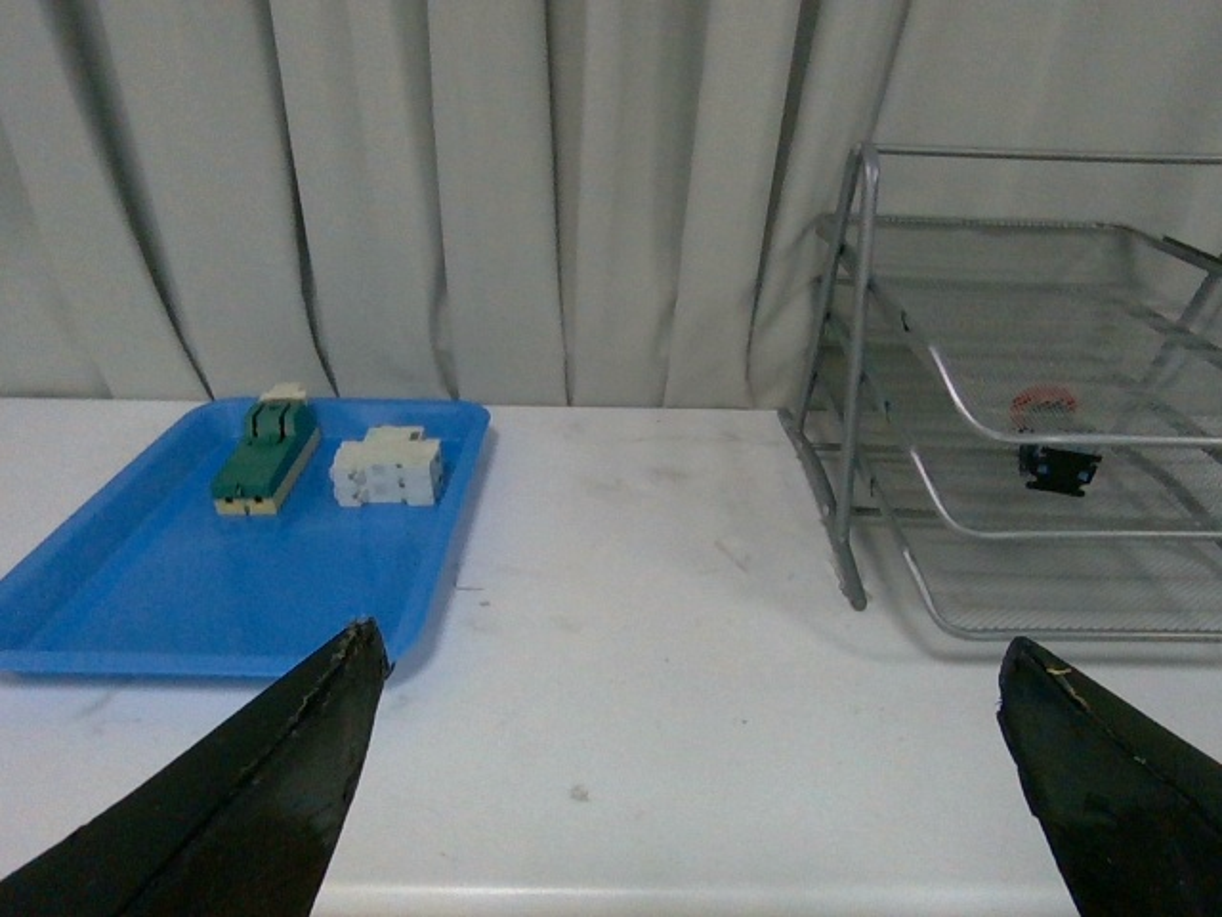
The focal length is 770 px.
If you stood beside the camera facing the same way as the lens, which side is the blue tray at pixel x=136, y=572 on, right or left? left
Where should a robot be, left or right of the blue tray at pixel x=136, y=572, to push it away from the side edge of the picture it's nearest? left
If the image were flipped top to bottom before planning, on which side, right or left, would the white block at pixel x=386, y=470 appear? left
